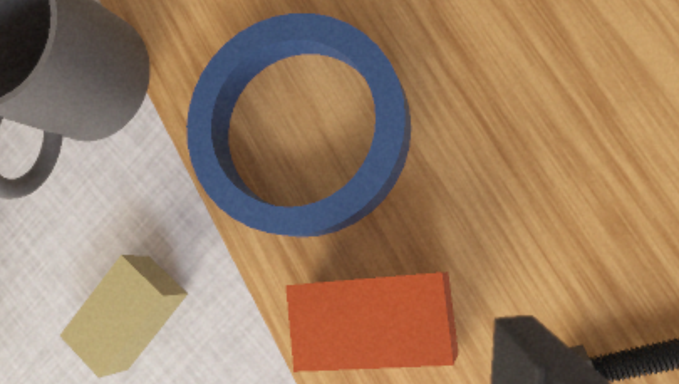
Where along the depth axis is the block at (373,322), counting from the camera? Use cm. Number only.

29.3

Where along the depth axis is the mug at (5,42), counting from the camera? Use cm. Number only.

34.7

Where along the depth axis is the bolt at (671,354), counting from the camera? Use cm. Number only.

29.7

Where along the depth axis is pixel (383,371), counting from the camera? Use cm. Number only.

33.0

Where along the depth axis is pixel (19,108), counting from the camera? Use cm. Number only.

29.5

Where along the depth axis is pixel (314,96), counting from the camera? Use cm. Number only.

34.9

